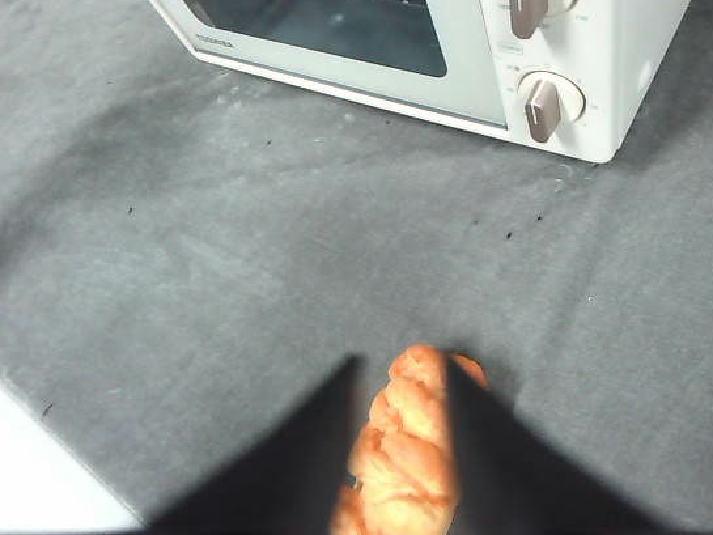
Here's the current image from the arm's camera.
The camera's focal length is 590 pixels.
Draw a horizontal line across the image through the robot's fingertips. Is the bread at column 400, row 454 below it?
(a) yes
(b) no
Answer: a
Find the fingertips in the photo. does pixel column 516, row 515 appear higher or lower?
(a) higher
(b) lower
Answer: b
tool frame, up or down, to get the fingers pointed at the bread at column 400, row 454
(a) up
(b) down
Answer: b
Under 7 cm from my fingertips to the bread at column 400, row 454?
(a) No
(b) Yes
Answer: a
